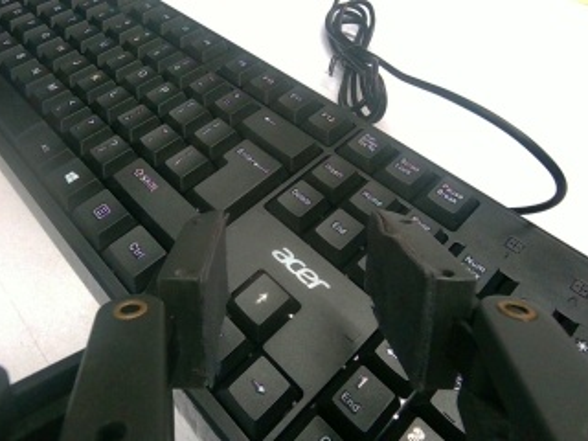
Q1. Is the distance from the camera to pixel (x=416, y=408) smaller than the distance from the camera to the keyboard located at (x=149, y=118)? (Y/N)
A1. Y.

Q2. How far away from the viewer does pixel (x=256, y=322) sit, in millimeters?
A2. About 123mm.

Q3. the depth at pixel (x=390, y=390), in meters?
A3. About 0.117m.

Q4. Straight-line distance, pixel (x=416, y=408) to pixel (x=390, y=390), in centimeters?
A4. About 0.8cm.

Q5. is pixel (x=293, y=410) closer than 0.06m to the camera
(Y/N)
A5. N.

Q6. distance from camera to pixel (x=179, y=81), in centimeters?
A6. About 19.0cm.

